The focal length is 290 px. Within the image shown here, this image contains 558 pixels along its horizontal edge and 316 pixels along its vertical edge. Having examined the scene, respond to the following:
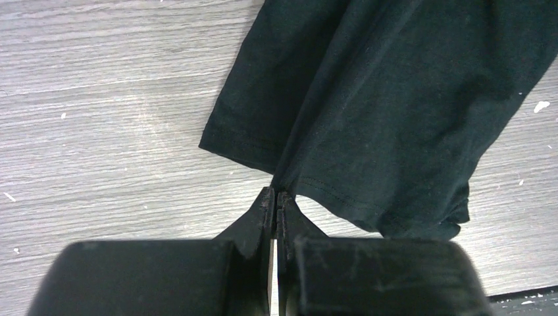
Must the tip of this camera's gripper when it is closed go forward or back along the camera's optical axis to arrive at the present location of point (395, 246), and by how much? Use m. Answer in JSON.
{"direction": "back", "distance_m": 0.116}

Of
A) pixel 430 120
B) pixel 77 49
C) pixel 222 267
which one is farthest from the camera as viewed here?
pixel 430 120

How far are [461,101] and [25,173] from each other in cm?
28.3

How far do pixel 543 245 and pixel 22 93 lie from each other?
1.369 ft

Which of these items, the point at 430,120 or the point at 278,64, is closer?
the point at 278,64

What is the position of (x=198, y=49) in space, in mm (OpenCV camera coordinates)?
(-45, -63, 160)

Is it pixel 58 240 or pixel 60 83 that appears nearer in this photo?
pixel 60 83

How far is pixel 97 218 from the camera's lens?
19.5 centimetres

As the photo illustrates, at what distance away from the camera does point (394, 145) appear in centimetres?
19.5

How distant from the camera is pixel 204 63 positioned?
164 mm

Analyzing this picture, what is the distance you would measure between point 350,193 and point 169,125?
13.1cm

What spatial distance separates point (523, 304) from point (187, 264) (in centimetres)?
39.3

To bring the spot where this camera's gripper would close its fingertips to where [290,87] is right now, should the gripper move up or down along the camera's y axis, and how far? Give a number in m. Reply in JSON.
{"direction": "up", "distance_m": 0.062}

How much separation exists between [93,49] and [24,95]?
0.159ft

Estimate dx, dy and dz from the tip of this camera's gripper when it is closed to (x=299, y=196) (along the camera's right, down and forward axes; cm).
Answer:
(1.7, 0.9, 5.8)

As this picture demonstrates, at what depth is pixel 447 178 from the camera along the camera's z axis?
196mm

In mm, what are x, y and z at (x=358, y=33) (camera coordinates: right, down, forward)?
(46, -73, 162)

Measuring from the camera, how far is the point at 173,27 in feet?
0.507

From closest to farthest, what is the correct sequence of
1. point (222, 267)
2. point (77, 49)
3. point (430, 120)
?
point (222, 267) < point (77, 49) < point (430, 120)

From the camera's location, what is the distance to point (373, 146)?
19.4 cm

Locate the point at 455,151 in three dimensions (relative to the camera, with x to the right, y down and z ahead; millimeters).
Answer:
(120, -6, 192)

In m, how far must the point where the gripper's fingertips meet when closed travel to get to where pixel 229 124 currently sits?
0.057

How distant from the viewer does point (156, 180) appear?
0.189 meters

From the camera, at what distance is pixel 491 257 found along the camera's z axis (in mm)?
258

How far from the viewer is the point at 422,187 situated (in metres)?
0.201

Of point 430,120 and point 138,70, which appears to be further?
point 430,120
